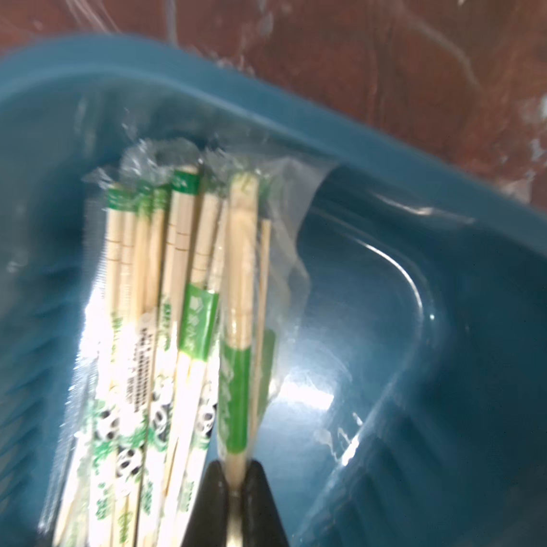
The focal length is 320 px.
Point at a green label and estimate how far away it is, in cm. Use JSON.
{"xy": [202, 300], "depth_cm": 12.0}
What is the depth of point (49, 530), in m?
0.17
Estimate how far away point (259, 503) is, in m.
0.07
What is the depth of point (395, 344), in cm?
12.5
